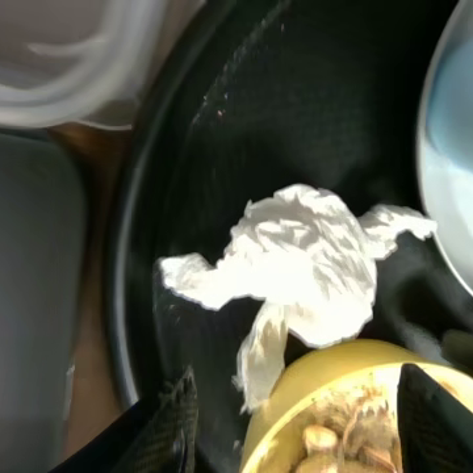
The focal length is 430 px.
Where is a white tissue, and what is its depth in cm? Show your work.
Pixel: (304, 250)
Edge pixels: (266, 200), (353, 336)
Size in the image = sqrt((353 - 266)**2 + (336 - 200)**2) = 161 px
Actual size ~ 5.9 cm
Depth = focal length * actual size / size in the image = 430 * 5.9 / 161 = 15.8 cm
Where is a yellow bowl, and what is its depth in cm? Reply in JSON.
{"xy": [359, 359], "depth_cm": 16.4}
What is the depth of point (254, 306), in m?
0.190
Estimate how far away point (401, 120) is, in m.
0.187
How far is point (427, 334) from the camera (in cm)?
21.2
